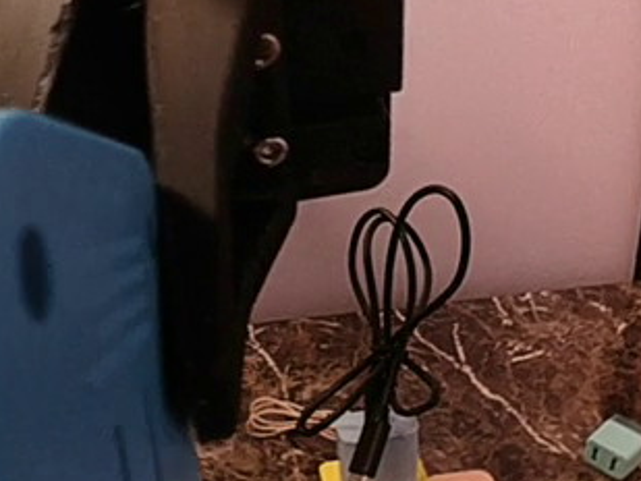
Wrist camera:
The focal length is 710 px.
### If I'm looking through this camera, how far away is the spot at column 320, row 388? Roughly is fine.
approx. 63 cm

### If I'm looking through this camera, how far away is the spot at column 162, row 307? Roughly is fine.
approx. 8 cm

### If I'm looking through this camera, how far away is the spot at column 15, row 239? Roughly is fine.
approx. 4 cm

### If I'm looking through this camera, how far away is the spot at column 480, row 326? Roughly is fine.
approx. 74 cm

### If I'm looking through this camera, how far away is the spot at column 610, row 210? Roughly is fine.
approx. 86 cm

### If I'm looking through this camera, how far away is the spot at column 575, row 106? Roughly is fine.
approx. 80 cm

